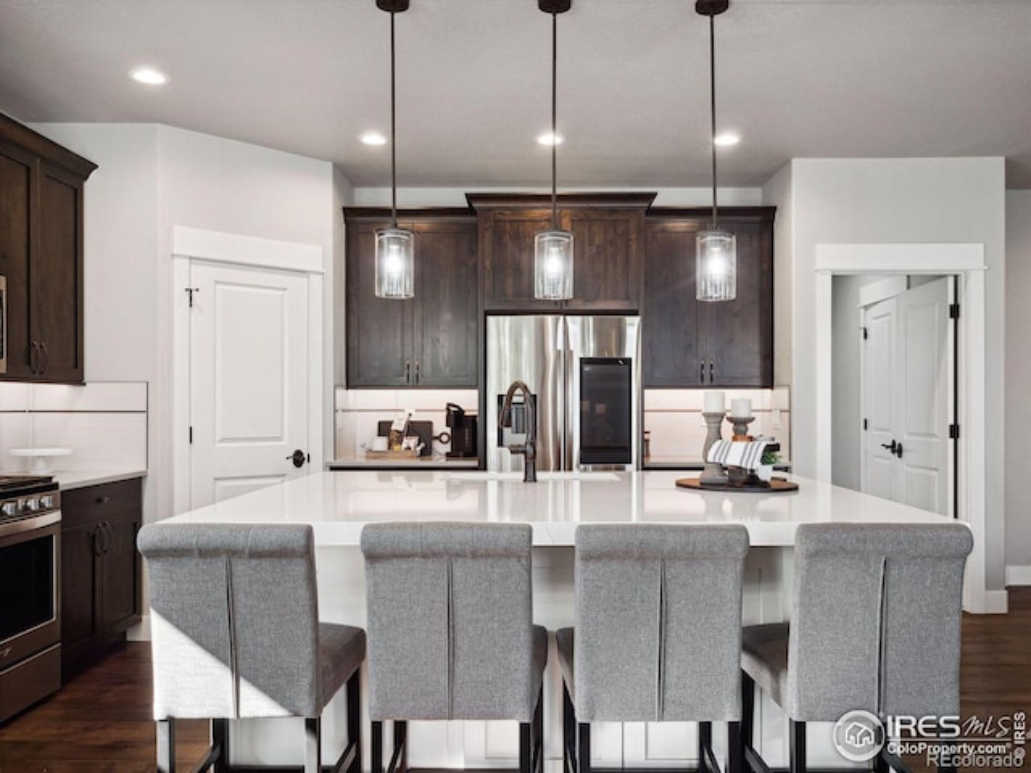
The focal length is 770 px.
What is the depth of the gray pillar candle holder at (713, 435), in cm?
274.6
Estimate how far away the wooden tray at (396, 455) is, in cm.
479.3
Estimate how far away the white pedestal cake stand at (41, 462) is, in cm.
357.2
